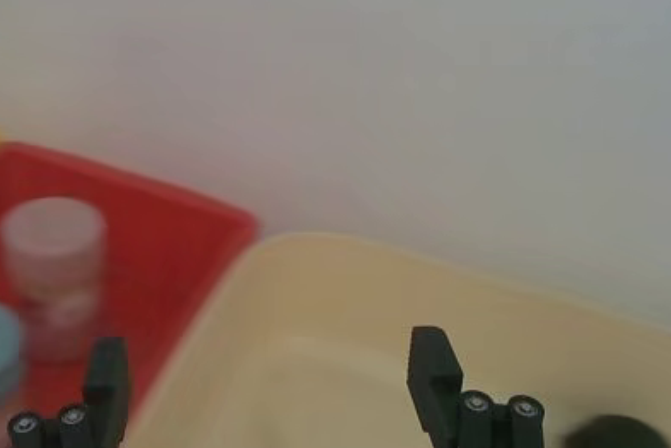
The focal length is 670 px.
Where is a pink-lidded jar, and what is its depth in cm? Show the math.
Position in the image: (53, 235)
Opposite edges: (53, 197), (53, 361)
Apparent span = 361 - 197 = 164 px
Real span ≈ 9.0 cm
Depth = focal length · real span / apparent span = 670 · 9.0 / 164 = 36.8 cm
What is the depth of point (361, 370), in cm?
39.1
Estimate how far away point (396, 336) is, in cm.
38.6
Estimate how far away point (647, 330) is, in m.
0.346
